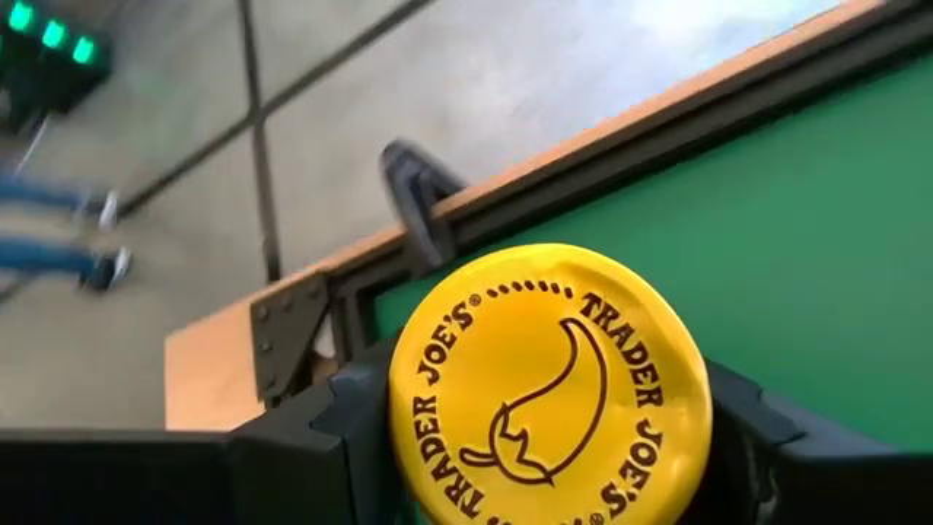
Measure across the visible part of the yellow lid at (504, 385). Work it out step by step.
True size ≈ 4.8 cm
Endpoints: (391, 385), (707, 385)
Size in the image = 707 - 391 = 316 px
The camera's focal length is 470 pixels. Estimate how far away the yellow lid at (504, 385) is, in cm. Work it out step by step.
Distance from the camera = focal length · true size / size in the image = 470 · 4.8 / 316 = 7.1 cm
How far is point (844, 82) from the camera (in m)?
0.18
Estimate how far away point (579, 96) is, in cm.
110.5
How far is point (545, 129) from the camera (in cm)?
112.8
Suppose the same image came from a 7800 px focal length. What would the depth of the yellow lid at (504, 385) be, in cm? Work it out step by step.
Distance from the camera = focal length · true size / size in the image = 7800 · 4.8 / 316 = 118.5 cm
